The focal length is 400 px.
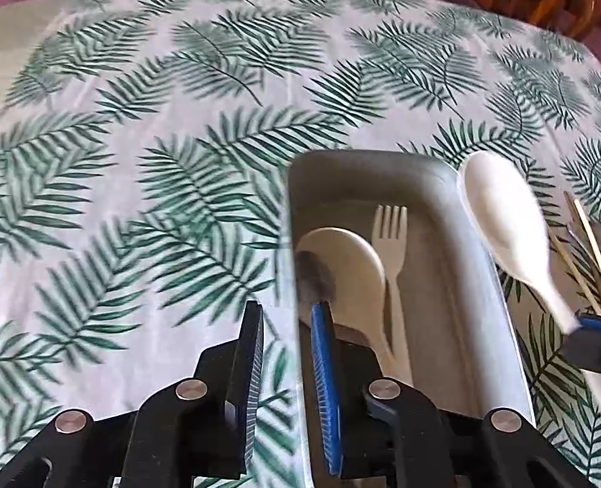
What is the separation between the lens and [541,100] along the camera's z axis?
427mm

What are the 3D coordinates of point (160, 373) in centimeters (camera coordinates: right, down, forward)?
(-8.1, 7.7, 21.3)

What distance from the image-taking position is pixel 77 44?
1.213ft

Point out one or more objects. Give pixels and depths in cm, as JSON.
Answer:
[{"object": "white plastic fork", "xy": [391, 240], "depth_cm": 26.6}]

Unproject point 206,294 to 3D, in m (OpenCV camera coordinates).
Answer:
(-0.058, 0.032, 0.243)

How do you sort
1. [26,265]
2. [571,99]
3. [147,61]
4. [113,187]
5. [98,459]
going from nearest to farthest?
[98,459]
[26,265]
[113,187]
[147,61]
[571,99]

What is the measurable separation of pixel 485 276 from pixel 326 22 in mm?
375

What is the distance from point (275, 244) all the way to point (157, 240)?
0.265 feet

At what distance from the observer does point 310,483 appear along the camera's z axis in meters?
0.146

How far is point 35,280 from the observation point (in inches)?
8.93

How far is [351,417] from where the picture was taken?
0.079 metres

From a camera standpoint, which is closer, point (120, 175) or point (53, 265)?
point (53, 265)

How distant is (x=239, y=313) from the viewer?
240 millimetres

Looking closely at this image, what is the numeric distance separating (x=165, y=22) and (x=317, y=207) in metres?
0.327

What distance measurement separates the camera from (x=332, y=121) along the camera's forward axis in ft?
1.113

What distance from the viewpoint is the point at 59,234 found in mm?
248

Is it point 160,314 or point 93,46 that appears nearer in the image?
point 160,314

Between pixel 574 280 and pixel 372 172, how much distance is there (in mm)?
209
